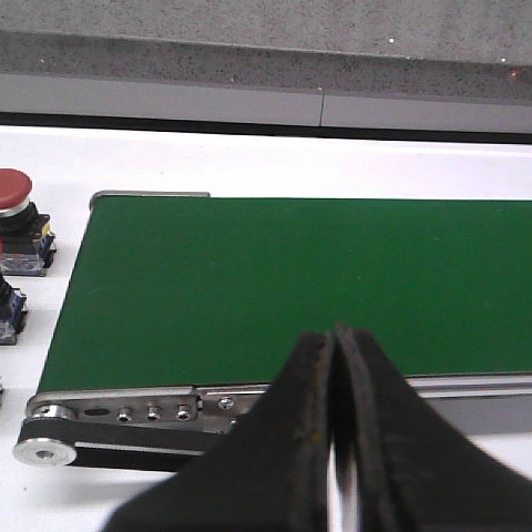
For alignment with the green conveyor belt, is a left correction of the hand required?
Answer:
yes
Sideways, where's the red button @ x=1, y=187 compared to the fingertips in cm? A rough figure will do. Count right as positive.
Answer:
-21
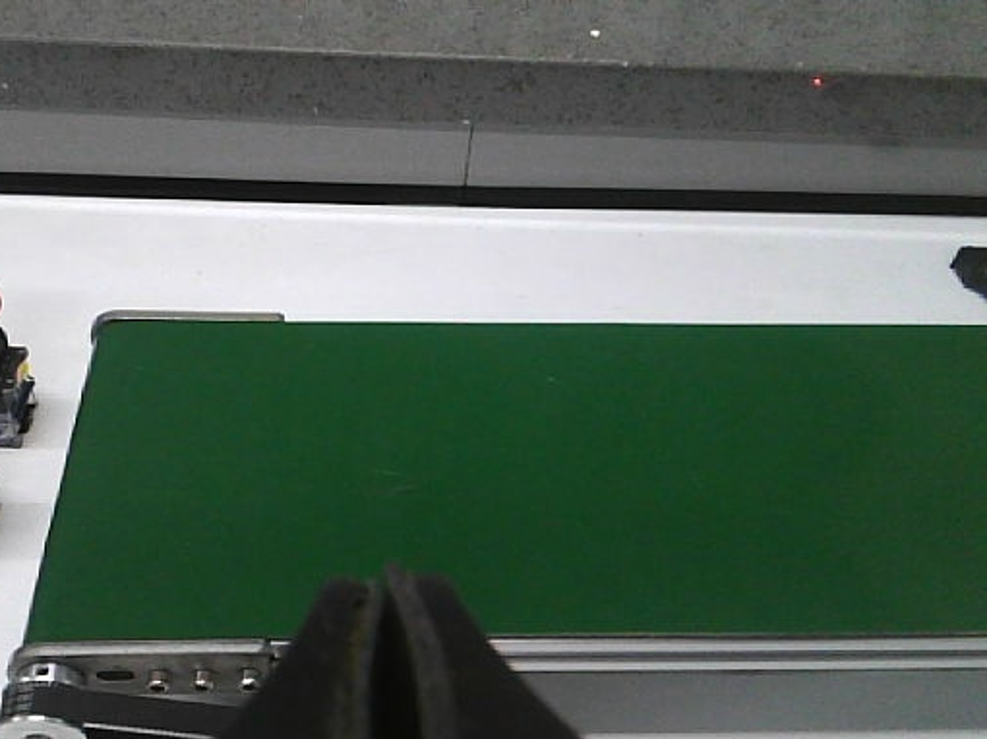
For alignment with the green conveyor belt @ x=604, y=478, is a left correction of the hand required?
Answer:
no
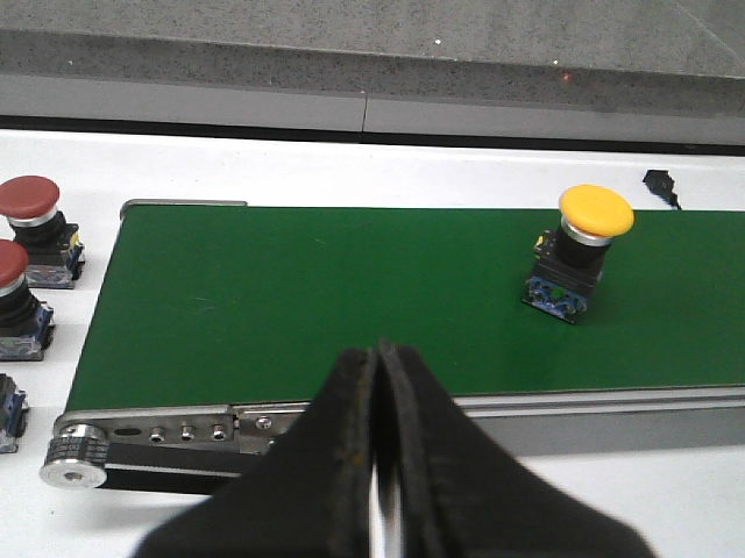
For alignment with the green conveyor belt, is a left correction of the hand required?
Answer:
yes
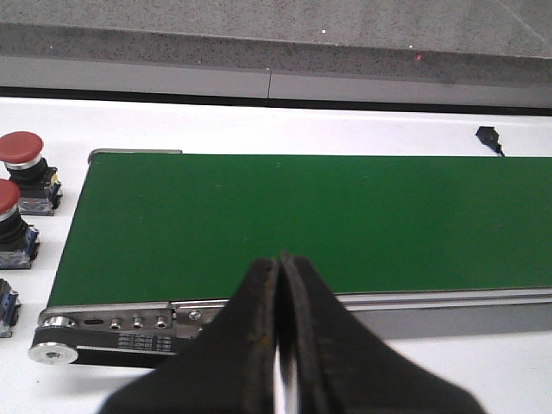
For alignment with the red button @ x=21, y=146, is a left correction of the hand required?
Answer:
yes
